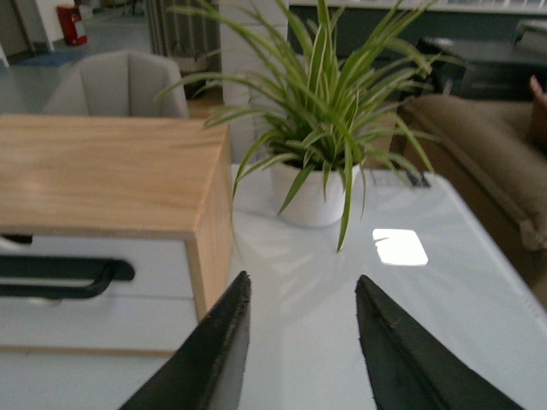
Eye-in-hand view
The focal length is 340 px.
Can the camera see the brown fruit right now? No
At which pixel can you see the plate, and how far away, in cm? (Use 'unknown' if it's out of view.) unknown
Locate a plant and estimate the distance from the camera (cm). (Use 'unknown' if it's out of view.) (x=329, y=95), 52 centimetres
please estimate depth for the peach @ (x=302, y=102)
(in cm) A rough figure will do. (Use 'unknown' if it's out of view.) unknown
